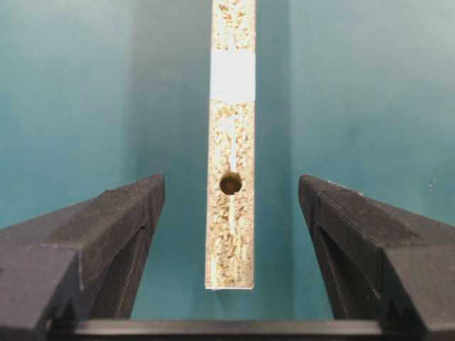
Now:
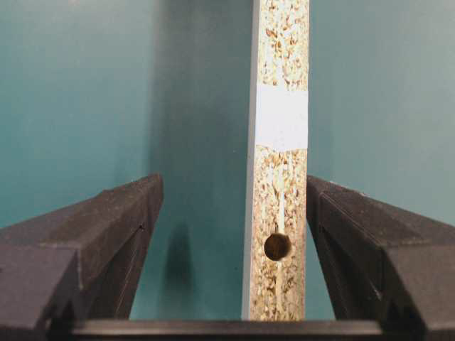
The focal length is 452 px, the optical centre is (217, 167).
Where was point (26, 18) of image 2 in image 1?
[19, 12]
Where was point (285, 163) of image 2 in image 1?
[236, 113]
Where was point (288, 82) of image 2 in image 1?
[238, 47]
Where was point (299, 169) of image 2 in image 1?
[248, 118]
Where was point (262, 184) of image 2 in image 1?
[217, 131]
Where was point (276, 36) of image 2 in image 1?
[227, 10]
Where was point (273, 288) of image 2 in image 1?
[226, 216]
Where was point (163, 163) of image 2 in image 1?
[140, 133]
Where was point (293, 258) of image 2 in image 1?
[243, 191]
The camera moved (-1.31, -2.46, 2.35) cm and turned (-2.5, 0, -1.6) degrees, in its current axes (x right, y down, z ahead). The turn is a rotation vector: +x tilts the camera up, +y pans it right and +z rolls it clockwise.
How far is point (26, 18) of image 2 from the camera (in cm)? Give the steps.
In image 1: (19, 12)
Lens distortion: small
With the camera's turn undone = (19, 12) rotated by (2.5, 0, 1.6) degrees = (21, -16)
Shift in y = -16 − 18 = -34 px
Pixels from centre = -16 − 167 = -183 px
Depth = (focal length × move down − pixels from centre × move ahead) / shift = (452 × (-2.46) − (-183) × 2.35) / (-34) = (-1111.92 − (-430.05)) / (-34) = -681.87 / (-34) = 20.1 cm
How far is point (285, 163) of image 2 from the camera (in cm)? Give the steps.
In image 1: (236, 113)
Lens distortion: small
With the camera's turn undone = (236, 113) rotated by (2.5, 0, 1.6) degrees = (238, 93)
Shift in y = 93 − 163 = -70 px
Pixels from centre = 93 − 167 = -74 px
Depth = (focal length × move down − pixels from centre × move ahead) / shift = (452 × (-2.46) − (-74) × 2.35) / (-70) = (-1111.92 − (-173.9)) / (-70) = -938.02 / (-70) = 13.4 cm
